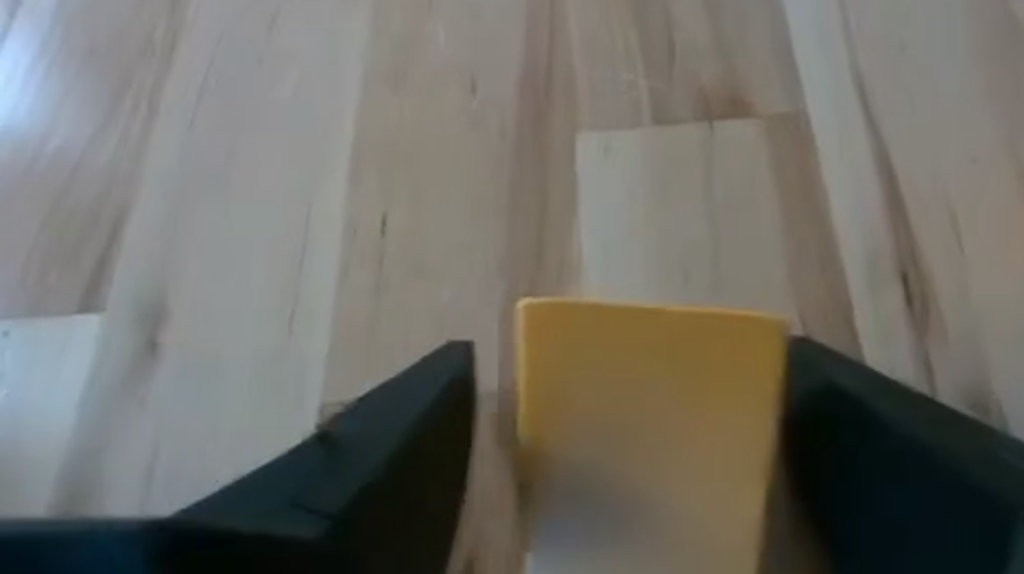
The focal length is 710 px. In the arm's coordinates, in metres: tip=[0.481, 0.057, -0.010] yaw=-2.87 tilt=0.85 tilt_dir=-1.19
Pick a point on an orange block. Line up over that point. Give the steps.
Orange block: pixel (649, 444)
Where the gripper would land: (638, 376)
Error right in the picture ≈ 0.002 m
Error up in the picture ≈ -0.016 m
Picture right, in the arm's axes = (cos(yaw), sin(yaw)) = (cos(-2.87), sin(-2.87)) = (-0.963, -0.268)
Picture up, in the arm's axes = (-sin(yaw), cos(yaw)) = (0.268, -0.963)
Move = error right · picture right + error up · picture up = 0.002 · (-0.963, -0.268) + (-0.016) · (0.268, -0.963) = (-0.006, 0.015) m
New position = tip + move = (0.481, 0.057) + (-0.006, 0.015) = (0.475, 0.072) m
Length of the move = √((-0.006)² + 0.015²) = 0.016 m
Lined up before the move (within 0.02 m)? 0.016 < 0.02, so yes
